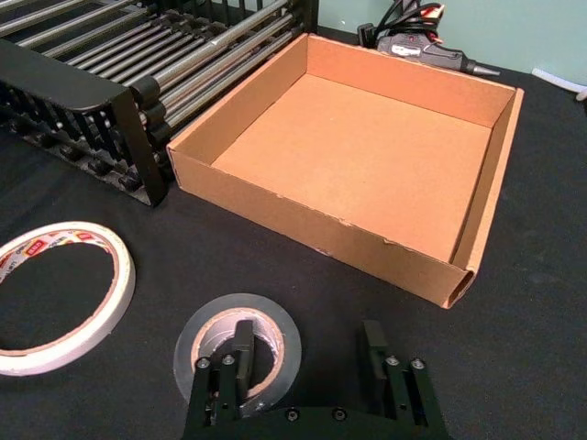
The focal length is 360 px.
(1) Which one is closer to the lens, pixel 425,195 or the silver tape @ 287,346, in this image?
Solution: silver tape @ 287,346
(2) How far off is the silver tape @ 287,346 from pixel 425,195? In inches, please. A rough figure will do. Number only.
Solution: 6
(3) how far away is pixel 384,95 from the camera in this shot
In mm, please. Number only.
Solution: 348
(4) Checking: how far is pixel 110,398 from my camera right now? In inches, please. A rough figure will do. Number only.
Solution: 7
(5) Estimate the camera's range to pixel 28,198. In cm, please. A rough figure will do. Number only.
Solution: 26
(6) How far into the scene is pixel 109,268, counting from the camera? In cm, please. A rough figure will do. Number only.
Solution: 22
